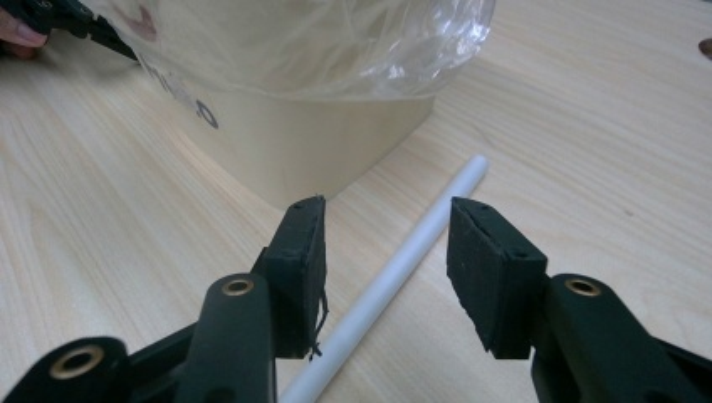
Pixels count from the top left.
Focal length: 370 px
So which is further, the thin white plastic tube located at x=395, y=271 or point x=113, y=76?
Point x=113, y=76 is farther.
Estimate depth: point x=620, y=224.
19.2 cm.
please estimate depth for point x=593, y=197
About 20.3 cm.
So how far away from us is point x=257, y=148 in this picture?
It's 16.4 cm away.
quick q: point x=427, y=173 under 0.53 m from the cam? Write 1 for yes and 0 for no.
1
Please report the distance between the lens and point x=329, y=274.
Roughly 17.6 cm from the viewpoint.
